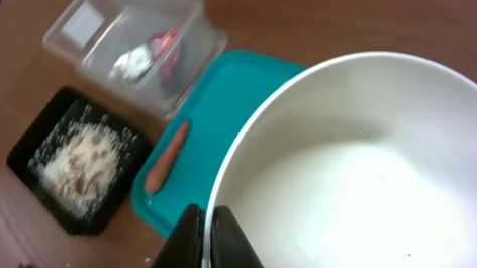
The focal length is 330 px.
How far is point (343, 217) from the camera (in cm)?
11.8
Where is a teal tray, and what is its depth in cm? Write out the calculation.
Location: (246, 74)
Opposite edges: (147, 221), (264, 56)
Size in pixels = sqrt((264 - 147)^2 + (221 - 56)^2) = 202 px
Real size: about 30.3 cm
Distance = focal length * real size / size in pixels = 330 * 30.3 / 202 = 49.5 cm
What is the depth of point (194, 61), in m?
0.552
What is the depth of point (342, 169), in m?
0.120
